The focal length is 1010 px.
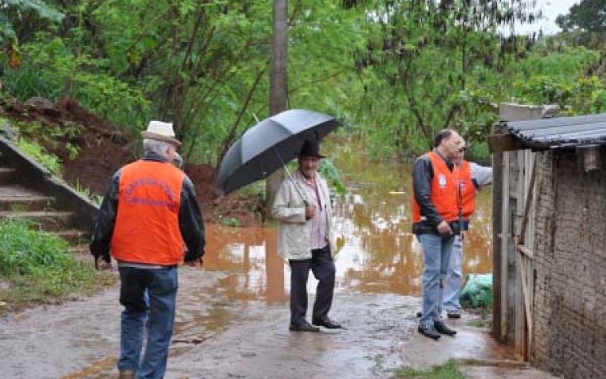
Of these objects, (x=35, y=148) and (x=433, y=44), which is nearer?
(x=35, y=148)

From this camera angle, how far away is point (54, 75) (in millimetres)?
18944

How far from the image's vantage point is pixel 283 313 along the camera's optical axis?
1075cm

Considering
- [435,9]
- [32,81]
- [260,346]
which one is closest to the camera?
[260,346]

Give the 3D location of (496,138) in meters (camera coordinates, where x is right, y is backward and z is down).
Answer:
(1.47, -7.67, -0.39)

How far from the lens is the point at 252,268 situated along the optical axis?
1375 centimetres

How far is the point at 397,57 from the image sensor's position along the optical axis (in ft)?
85.7

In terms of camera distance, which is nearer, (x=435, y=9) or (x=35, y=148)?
(x=35, y=148)

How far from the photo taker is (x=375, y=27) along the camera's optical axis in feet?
72.2

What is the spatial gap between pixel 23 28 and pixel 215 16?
4870 mm

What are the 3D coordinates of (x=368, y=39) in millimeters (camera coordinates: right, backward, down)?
(1438, -22372, -3302)

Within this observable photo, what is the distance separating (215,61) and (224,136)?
2311mm

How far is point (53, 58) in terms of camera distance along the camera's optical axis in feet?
61.2

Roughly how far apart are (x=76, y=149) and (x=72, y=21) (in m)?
4.60

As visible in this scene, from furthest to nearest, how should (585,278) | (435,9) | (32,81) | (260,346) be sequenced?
(435,9) > (32,81) > (260,346) > (585,278)

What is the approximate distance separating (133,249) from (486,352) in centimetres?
357

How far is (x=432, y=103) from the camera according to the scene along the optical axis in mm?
27595

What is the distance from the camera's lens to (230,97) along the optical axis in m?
20.3

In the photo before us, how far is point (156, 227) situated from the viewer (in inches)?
260

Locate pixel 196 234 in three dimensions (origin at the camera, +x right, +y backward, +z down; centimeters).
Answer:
(-71, -676, 30)

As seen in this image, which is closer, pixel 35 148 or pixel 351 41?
pixel 35 148

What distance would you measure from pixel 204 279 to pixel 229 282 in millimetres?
303

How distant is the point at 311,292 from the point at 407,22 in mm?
14750
